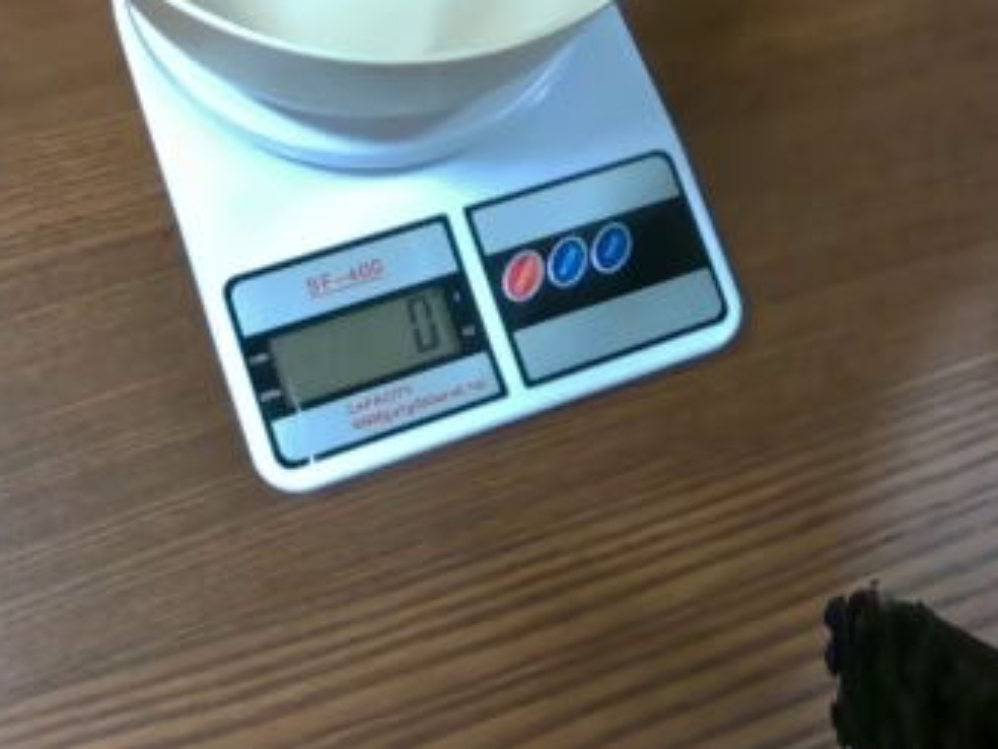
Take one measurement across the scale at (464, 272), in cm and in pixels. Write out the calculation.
Real size ≈ 15.0 cm
Edge pixels: (189, 250), (656, 94)
Size in pixels = sqrt((656 - 189)^2 + (250 - 94)^2) = 492 px
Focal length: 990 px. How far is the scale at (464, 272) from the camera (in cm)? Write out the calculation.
Distance = focal length * real size / size in pixels = 990 * 15.0 / 492 = 30.2 cm
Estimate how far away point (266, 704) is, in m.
0.268
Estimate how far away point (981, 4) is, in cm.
35.9
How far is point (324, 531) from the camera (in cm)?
28.2
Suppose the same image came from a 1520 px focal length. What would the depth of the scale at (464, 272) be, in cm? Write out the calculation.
Distance = focal length * real size / size in pixels = 1520 * 15.0 / 492 = 46.3 cm
